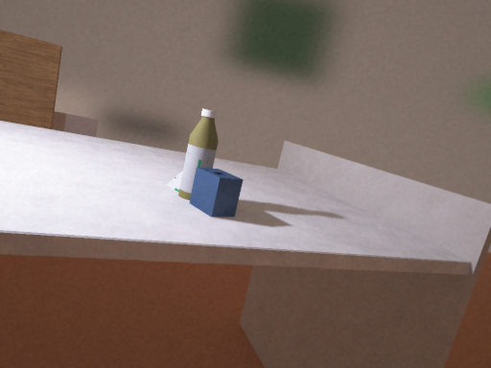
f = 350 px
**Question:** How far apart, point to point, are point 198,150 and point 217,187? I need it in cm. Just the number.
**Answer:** 10.5

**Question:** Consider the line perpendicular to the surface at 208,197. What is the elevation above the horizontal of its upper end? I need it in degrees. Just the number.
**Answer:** 0

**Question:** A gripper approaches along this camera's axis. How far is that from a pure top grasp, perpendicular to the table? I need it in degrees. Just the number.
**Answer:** 80

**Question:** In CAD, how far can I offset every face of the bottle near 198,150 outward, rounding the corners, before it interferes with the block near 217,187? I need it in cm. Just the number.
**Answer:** 1.0

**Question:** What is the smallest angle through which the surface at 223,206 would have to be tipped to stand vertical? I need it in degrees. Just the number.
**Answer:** 0

